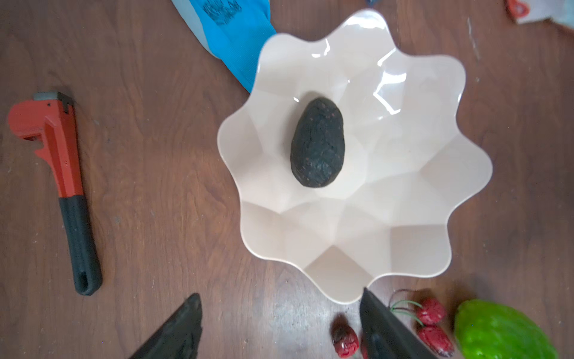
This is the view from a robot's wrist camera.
Input: Suppose the image is mirrored top-to-bottom; is the blue glove then positioned lower in it than the dark bumpy avocado?
Output: Yes.
Input: If this photo were flipped left to right, would the blue glove appear to the left or right of the dark bumpy avocado?
Output: Right.
Input: If the robot's leftward approach in the camera view was meant to end in line with the blue glove, which error did it make, stopped short or overshot?
Output: Stopped short.
Input: Suppose the image is mirrored top-to-bottom; is the blue glove then positioned higher in it than the dark bumpy avocado?
Output: No.
